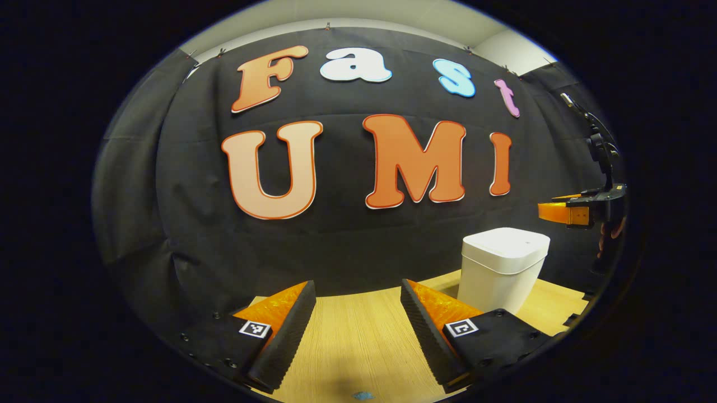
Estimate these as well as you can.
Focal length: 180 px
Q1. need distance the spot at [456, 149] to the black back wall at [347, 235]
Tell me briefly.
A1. Estimated: 486 mm.

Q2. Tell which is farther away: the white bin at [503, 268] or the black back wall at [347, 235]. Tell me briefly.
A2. The black back wall.

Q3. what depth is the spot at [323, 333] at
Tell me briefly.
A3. Approximately 354 mm.

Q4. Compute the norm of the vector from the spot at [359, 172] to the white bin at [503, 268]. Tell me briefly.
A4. Roughly 456 mm.

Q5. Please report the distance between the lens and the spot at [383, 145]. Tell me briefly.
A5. Roughly 481 mm from the viewpoint.

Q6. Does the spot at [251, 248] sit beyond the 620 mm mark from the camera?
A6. no

